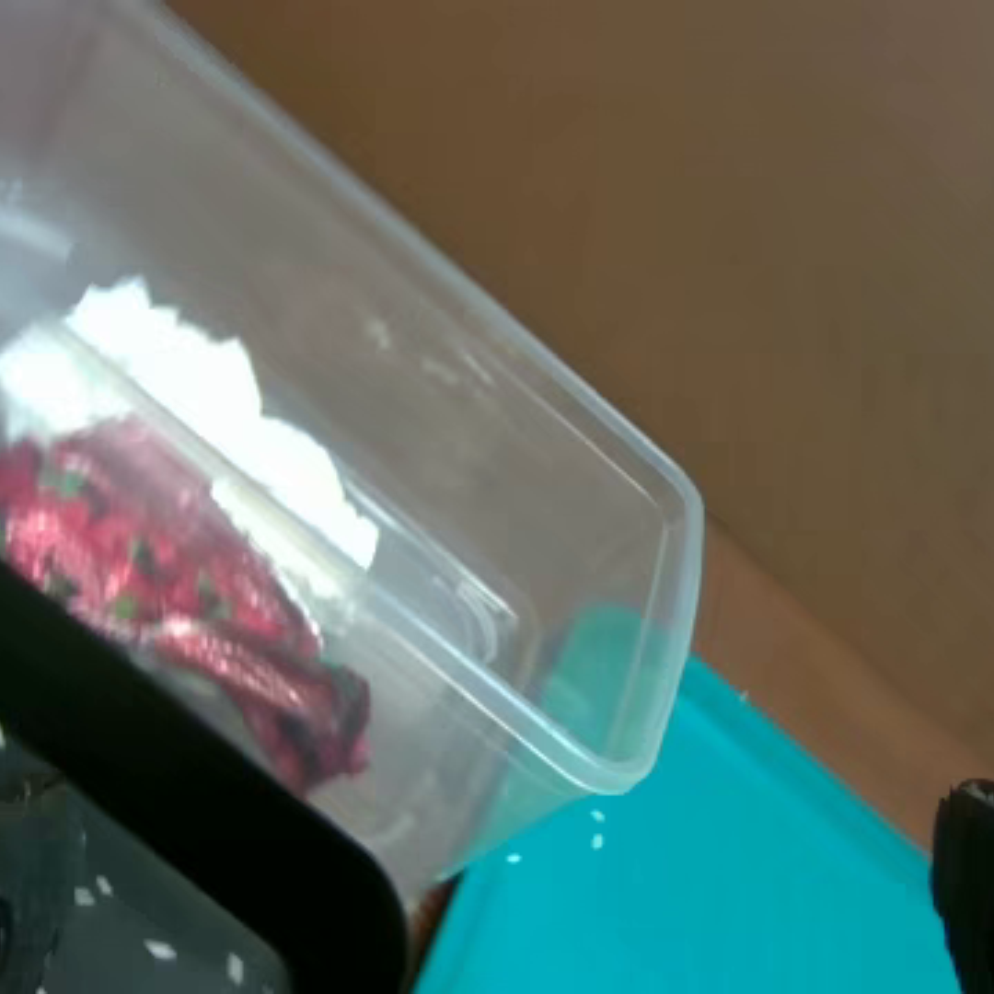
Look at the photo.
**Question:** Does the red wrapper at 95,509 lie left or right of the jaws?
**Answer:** Left

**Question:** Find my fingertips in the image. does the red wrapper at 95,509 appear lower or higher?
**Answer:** Higher

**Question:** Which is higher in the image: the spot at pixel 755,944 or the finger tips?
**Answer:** The finger tips

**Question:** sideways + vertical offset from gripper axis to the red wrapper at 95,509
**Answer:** 0.117 meters to the left, 0.041 meters down

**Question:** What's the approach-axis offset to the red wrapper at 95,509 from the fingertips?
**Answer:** 0.155 meters

